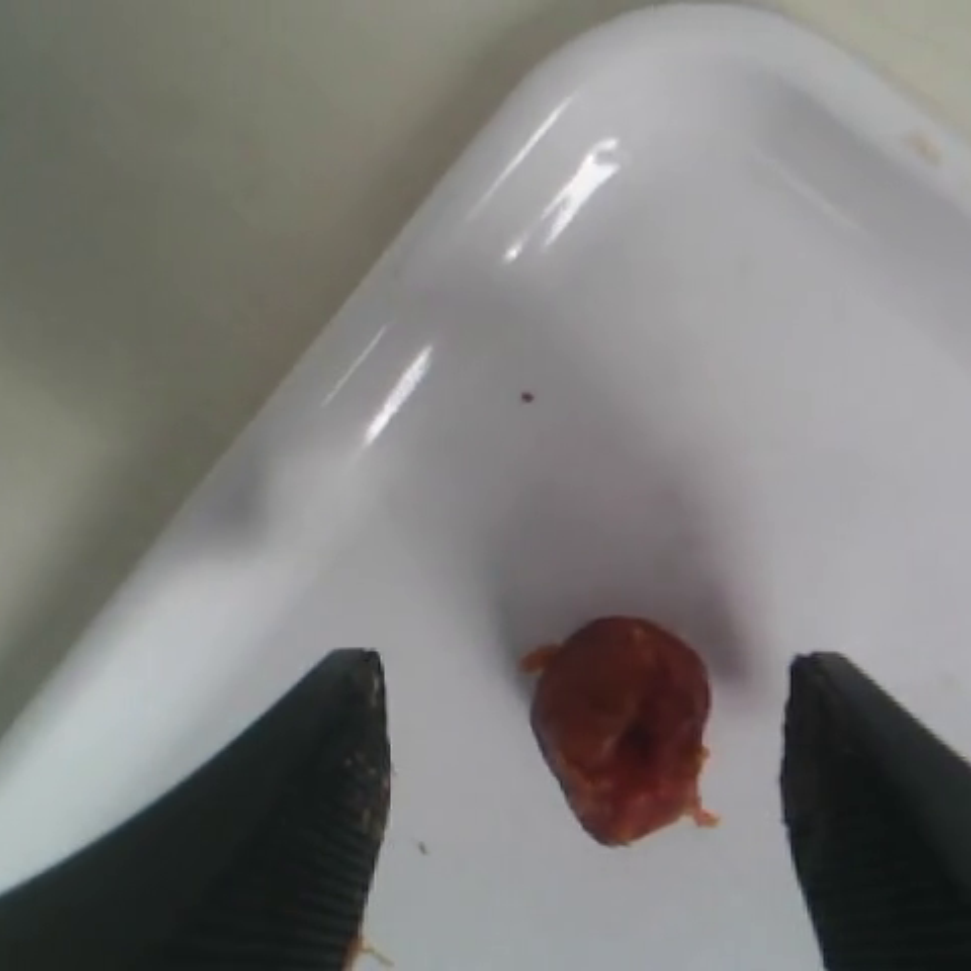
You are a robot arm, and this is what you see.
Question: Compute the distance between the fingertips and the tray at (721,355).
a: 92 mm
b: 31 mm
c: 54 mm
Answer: c

